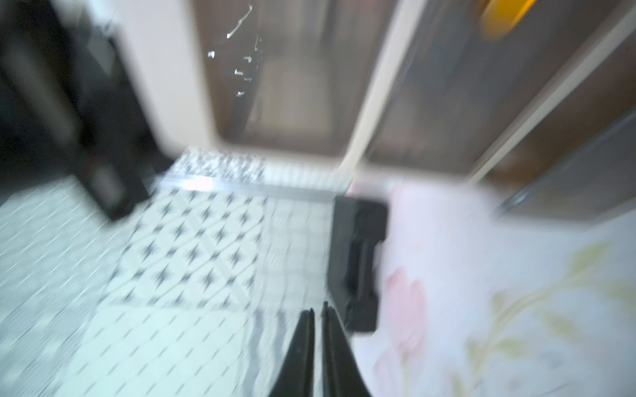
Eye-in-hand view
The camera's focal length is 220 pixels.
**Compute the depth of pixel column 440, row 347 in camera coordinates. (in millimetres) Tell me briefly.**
Somewhere near 252 mm.

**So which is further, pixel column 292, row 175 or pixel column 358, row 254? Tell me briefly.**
Looks like pixel column 292, row 175.

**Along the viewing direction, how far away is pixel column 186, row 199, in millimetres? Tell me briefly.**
Close to 675 mm.

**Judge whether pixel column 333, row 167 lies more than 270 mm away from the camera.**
No.

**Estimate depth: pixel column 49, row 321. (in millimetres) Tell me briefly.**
Maybe 474 mm.

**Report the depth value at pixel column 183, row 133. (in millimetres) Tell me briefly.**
That's 111 mm.

